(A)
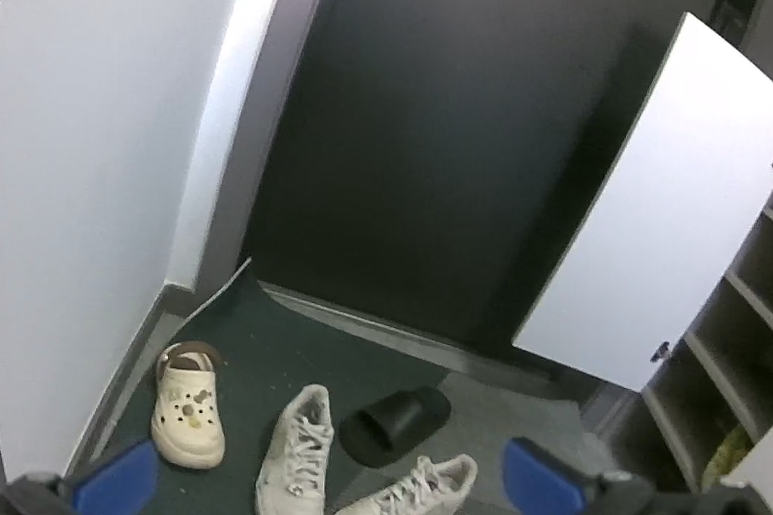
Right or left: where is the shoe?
left

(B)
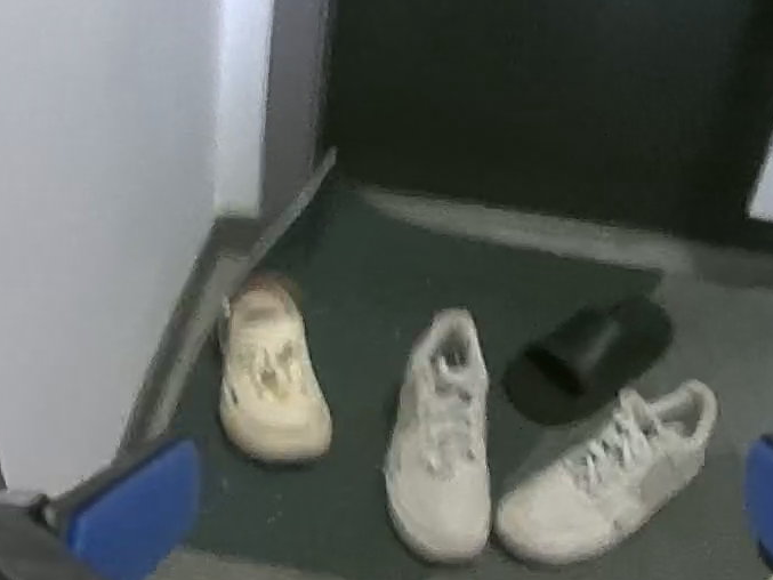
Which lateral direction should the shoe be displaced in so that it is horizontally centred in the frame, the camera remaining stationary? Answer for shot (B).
left

